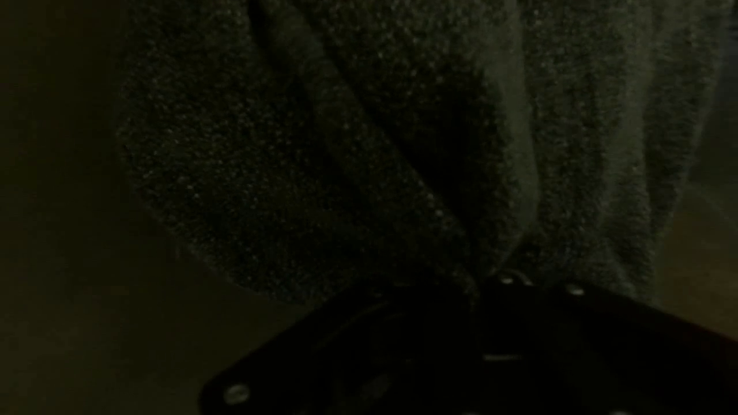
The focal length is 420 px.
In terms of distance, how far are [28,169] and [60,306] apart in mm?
74

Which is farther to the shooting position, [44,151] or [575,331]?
[44,151]

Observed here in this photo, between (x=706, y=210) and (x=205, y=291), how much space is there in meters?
0.356

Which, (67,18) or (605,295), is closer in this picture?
(605,295)

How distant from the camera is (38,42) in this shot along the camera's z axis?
0.197 m

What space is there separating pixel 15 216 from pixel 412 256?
20.1 centimetres

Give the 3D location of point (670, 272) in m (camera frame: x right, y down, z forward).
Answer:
(0.207, 0.043, 0.293)

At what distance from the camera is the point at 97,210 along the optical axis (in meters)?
0.224

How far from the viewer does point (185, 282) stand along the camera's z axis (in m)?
0.246

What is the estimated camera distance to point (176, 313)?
0.247 meters

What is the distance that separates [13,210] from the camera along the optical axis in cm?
20.7

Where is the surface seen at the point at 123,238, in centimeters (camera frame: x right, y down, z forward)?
(-13.5, 1.5, 23.1)

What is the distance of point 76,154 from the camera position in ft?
0.701

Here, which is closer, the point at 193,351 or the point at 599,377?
the point at 599,377

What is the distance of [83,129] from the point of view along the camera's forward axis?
8.37 inches

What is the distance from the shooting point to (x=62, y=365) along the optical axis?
0.744 feet

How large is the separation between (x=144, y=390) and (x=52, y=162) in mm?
136
